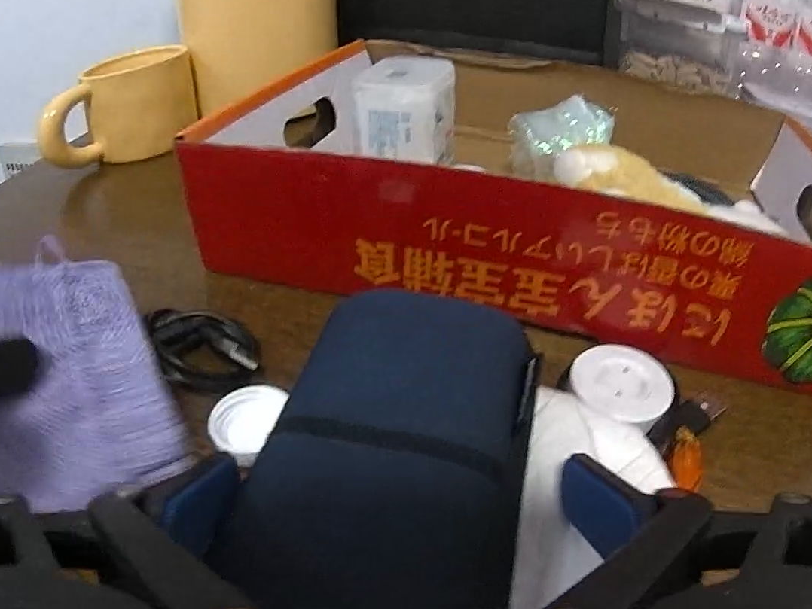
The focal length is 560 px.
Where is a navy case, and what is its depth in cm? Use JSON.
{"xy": [401, 425], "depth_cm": 13.3}
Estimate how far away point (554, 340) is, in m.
0.23
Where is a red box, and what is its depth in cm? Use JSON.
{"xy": [552, 266], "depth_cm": 20.6}
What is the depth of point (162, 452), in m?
0.16
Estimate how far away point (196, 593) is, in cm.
6.1
